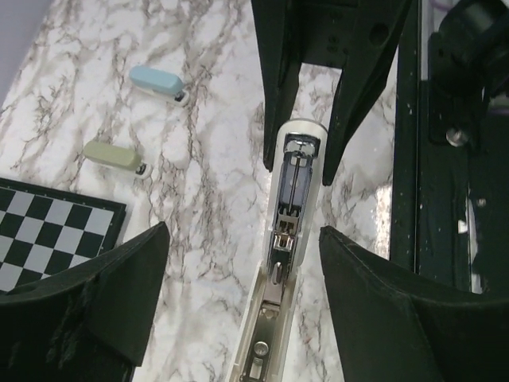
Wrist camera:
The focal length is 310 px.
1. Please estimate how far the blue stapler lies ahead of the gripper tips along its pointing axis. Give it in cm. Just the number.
36.3
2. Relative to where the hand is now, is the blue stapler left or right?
left
